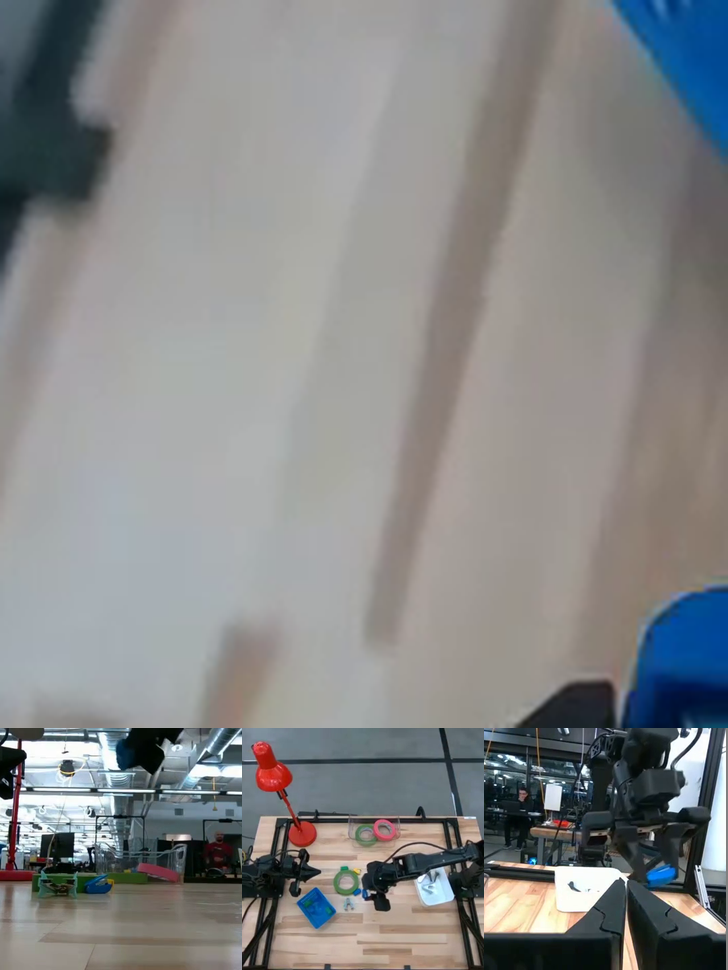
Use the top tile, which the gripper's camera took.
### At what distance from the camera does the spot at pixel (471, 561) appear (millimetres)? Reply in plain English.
From where the picture was taken, the spot at pixel (471, 561) is about 319 mm away.

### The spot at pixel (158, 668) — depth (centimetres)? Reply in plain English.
The spot at pixel (158, 668) lies at roughly 34.0 cm from the camera.

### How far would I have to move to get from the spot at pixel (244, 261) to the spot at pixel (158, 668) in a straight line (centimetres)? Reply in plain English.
Between the spot at pixel (244, 261) and the spot at pixel (158, 668), the distance is 11.1 cm.

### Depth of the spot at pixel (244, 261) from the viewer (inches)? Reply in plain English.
The camera sees the spot at pixel (244, 261) at a depth of 15.1 in.

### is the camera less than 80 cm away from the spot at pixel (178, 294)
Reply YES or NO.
YES.

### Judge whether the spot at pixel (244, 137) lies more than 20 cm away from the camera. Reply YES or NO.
YES.

